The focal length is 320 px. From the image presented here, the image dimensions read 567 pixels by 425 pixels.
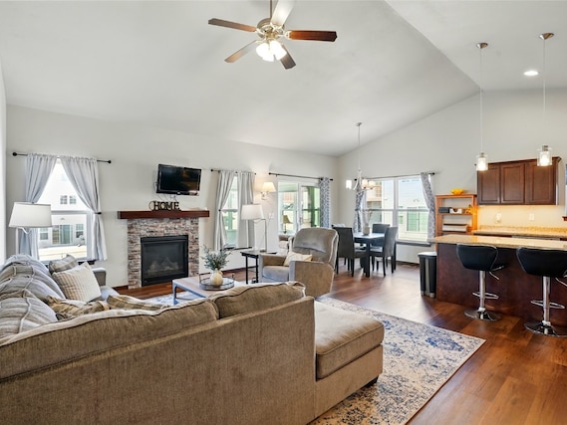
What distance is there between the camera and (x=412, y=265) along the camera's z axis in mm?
7463

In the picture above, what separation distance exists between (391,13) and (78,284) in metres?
4.51

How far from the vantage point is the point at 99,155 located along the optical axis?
488 cm

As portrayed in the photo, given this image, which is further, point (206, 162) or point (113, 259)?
point (206, 162)

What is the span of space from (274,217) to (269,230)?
332 mm

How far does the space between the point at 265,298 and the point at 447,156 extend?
661 cm

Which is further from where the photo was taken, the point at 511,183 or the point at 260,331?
the point at 511,183

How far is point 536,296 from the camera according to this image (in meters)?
3.85

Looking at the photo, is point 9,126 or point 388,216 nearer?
point 9,126

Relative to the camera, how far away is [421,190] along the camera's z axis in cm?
759

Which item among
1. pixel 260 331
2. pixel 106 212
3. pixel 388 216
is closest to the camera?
pixel 260 331

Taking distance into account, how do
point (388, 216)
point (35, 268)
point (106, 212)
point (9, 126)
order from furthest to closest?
1. point (388, 216)
2. point (106, 212)
3. point (9, 126)
4. point (35, 268)

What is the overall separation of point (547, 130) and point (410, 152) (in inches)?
96.5

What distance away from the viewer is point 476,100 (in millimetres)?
6643

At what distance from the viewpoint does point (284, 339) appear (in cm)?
175

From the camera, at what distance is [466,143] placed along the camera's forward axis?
676 centimetres

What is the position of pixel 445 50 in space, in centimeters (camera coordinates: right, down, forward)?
(226, -227, 454)

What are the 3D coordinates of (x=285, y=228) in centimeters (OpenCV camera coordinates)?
(4, 39, 791)

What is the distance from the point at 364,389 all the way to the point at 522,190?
5.43 m

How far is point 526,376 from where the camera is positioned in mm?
2605

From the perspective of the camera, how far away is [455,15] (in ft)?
11.8

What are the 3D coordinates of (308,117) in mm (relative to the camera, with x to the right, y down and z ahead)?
(474, -1834, 6194)

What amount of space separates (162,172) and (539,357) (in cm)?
537
